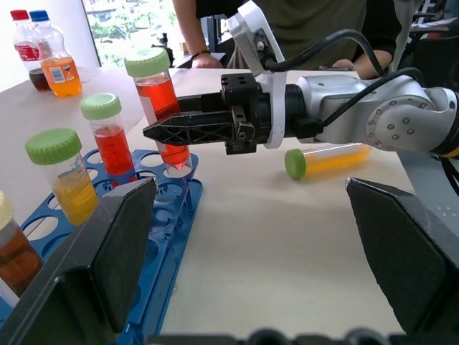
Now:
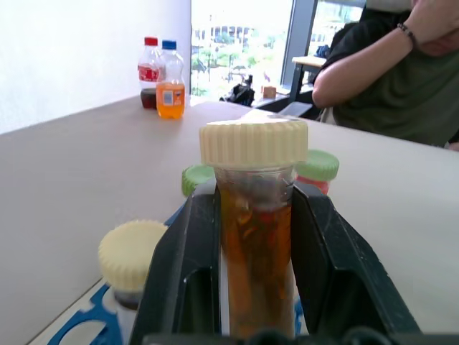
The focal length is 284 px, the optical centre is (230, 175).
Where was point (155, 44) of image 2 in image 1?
[26, 17]
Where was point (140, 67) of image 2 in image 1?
[17, 46]
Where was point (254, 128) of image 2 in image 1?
moved
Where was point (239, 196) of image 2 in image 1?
moved
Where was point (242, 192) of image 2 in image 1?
moved
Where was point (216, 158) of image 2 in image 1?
moved
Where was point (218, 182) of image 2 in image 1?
moved
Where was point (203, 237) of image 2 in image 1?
on the gripper
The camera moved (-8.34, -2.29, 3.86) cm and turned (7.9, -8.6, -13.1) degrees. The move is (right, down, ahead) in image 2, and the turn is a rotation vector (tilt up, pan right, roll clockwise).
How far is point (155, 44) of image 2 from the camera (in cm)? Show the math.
Match in image 1: (26, 17)
Lens distortion: too large to triangulate
Estimated depth ~ 58.2 cm
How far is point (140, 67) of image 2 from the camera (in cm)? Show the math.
Match in image 1: (17, 46)
Lens distortion: too large to triangulate
Estimated depth ~ 61.2 cm
